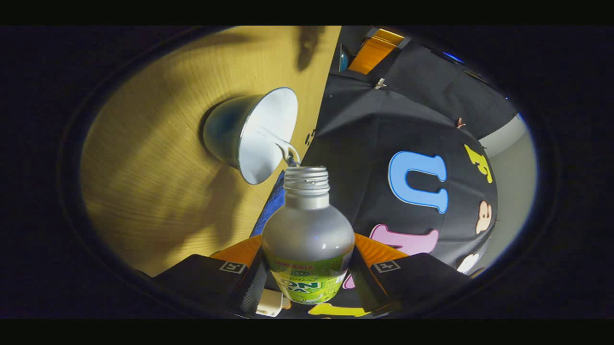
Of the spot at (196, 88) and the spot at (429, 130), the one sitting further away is the spot at (429, 130).
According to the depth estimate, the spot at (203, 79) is 63 mm from the camera.
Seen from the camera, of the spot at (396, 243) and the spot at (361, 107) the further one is the spot at (361, 107).
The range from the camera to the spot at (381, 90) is 509 mm.
